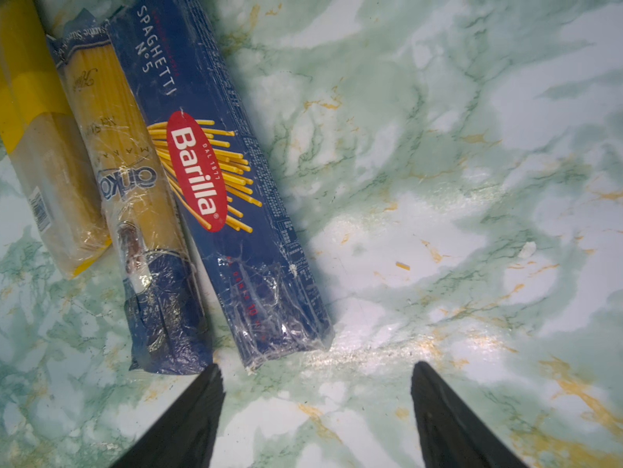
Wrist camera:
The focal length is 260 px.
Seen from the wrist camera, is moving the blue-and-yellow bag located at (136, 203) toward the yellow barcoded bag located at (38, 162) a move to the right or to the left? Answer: left
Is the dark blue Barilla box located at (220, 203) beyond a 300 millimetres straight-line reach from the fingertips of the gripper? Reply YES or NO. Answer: NO
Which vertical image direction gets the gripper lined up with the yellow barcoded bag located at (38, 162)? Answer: up
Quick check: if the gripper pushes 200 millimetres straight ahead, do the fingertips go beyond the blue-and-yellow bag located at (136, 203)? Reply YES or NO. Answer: YES
